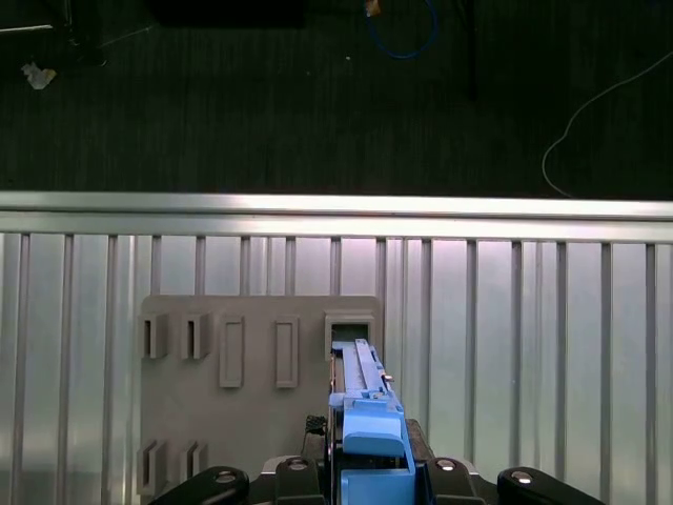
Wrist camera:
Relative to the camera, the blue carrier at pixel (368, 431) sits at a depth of 0.111 meters.
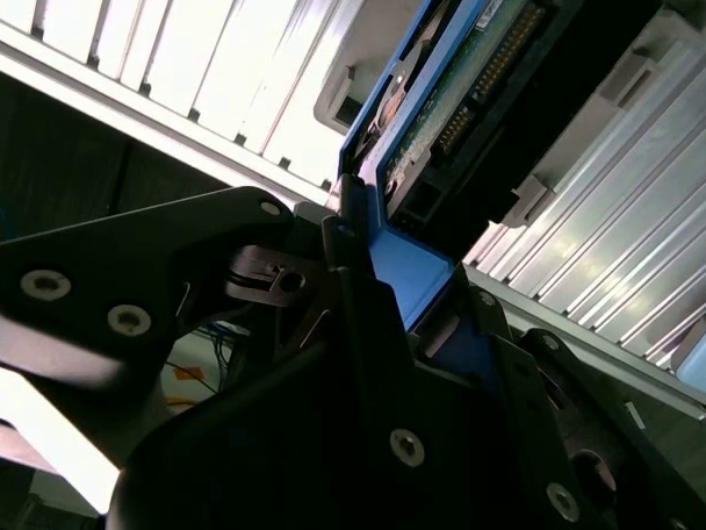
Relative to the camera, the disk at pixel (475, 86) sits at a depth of 0.118 meters.
